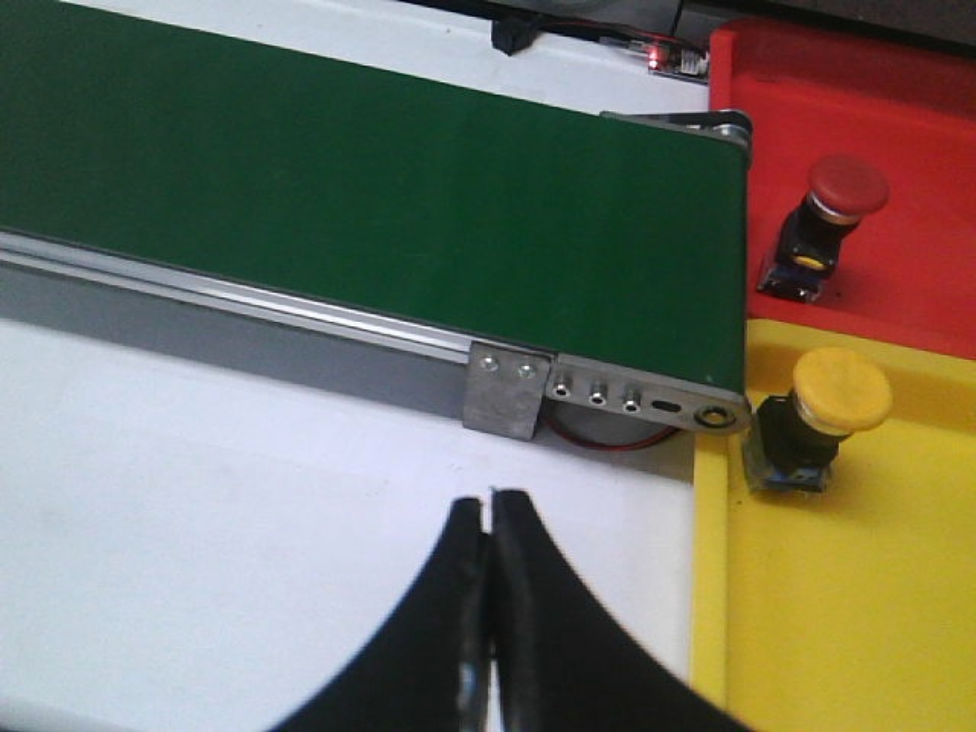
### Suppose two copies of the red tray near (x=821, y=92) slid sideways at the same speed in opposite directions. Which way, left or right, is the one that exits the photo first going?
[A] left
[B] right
B

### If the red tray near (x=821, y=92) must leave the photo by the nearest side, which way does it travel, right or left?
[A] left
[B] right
B

